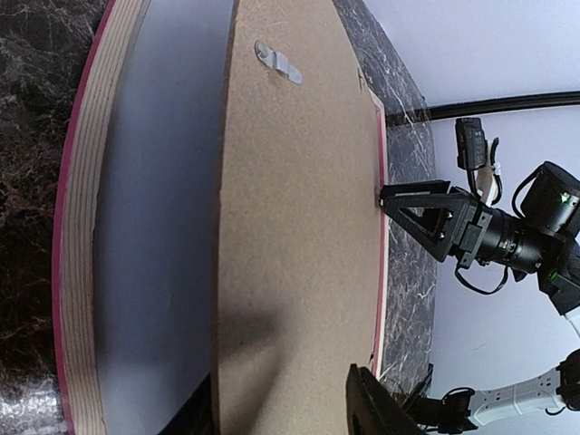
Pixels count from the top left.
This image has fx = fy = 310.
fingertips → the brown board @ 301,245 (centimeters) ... 4.8
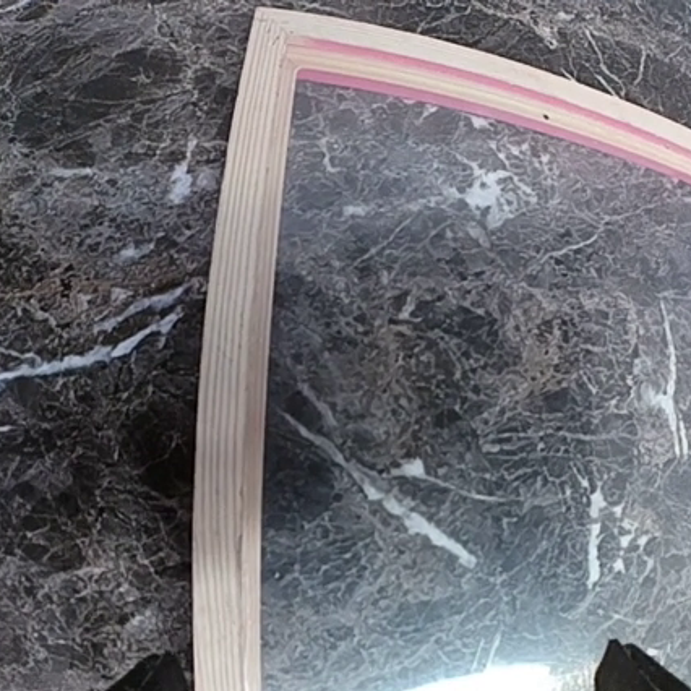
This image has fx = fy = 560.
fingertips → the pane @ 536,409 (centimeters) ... 13.3
